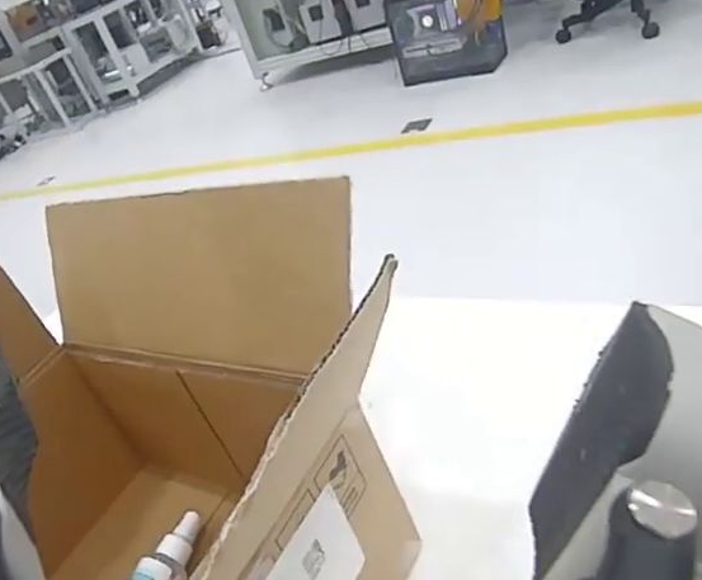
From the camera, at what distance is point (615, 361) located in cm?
10.0

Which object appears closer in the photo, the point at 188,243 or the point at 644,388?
the point at 644,388

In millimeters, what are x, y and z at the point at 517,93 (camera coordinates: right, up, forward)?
(659, 806, 2552)

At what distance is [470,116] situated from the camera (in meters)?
2.530

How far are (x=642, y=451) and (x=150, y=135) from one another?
13.773 feet

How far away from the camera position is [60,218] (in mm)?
480

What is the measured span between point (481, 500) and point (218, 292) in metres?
0.242

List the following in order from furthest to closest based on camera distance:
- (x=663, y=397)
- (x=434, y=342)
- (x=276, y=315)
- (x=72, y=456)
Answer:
1. (x=434, y=342)
2. (x=72, y=456)
3. (x=276, y=315)
4. (x=663, y=397)

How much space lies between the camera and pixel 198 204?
15.39 inches

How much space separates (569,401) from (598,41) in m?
2.668

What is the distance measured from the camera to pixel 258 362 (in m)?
0.386

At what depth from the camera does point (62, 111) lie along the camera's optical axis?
15.884ft

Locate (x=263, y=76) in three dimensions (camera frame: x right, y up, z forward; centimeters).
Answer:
(-58.0, 133.1, 380.5)

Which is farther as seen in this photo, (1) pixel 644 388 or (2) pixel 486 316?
(2) pixel 486 316

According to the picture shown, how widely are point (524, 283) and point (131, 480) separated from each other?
4.003ft

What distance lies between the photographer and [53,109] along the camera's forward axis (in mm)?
4946

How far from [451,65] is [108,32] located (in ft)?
10.090

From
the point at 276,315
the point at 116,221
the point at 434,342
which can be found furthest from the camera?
the point at 434,342

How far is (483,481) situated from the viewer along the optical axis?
45.7 cm

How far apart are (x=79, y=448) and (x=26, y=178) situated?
429.0 centimetres

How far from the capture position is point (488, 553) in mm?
411

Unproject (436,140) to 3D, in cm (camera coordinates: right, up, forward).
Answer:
(31.1, 58.8, 243.8)

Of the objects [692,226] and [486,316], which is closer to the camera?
[486,316]
